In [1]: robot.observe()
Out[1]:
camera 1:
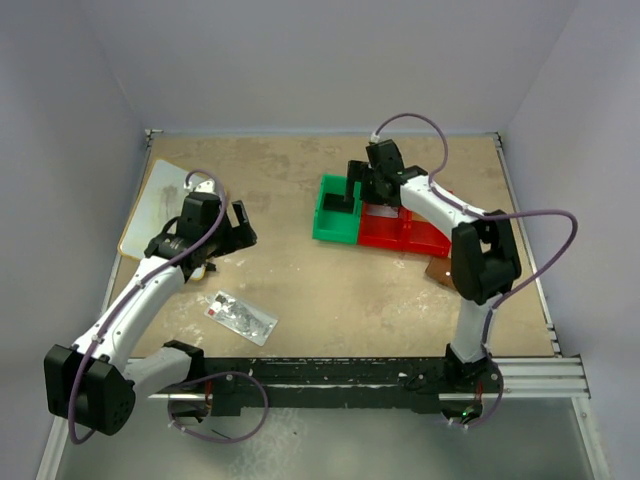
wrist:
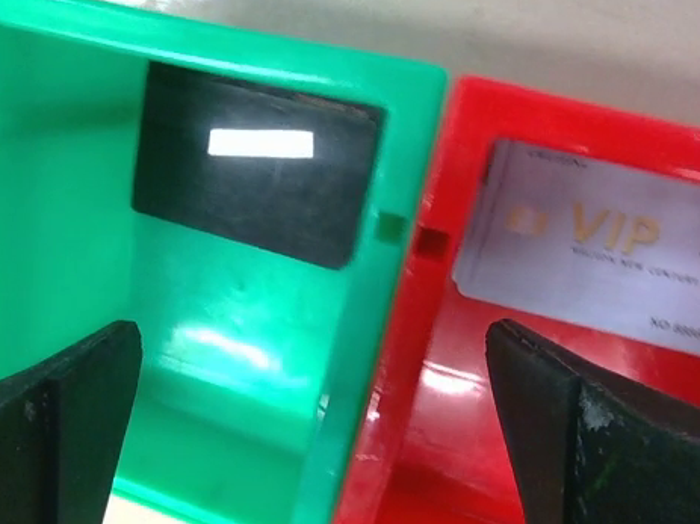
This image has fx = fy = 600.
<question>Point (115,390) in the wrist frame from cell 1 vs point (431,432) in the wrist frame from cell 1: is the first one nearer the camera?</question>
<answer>Yes.</answer>
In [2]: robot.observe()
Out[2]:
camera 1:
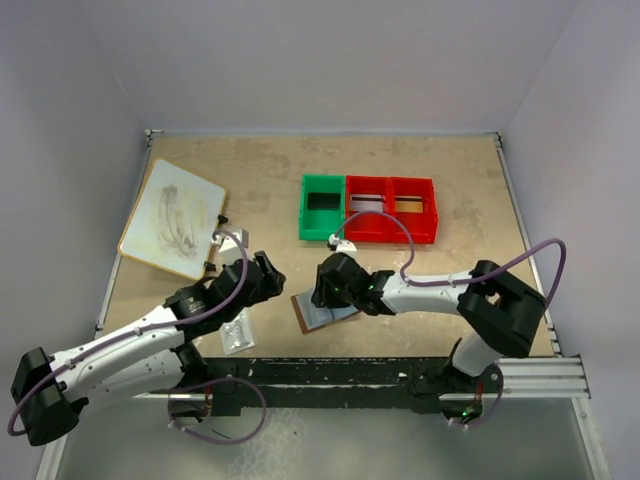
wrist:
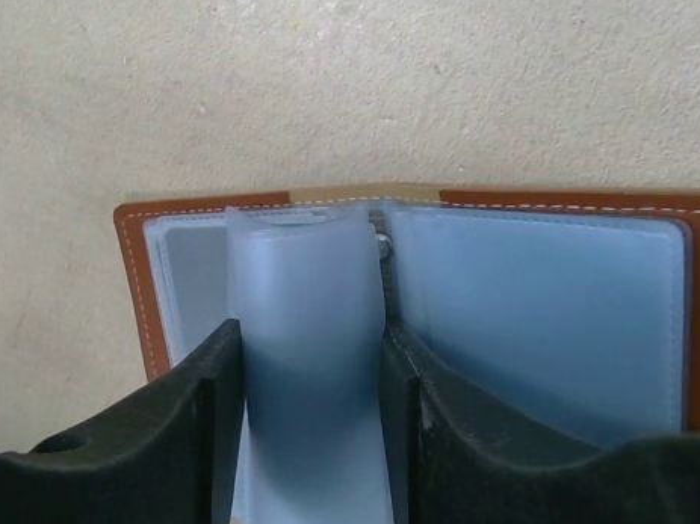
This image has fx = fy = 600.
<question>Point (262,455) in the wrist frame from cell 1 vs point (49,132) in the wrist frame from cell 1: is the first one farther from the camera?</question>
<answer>Yes.</answer>
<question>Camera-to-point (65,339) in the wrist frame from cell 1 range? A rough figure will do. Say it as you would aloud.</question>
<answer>Two hundred four millimetres.</answer>
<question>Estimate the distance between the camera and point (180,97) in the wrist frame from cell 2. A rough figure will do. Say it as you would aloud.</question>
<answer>One hundred fifty-seven millimetres.</answer>
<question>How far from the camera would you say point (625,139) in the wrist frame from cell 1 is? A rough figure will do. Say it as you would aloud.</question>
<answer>One hundred eighteen millimetres.</answer>
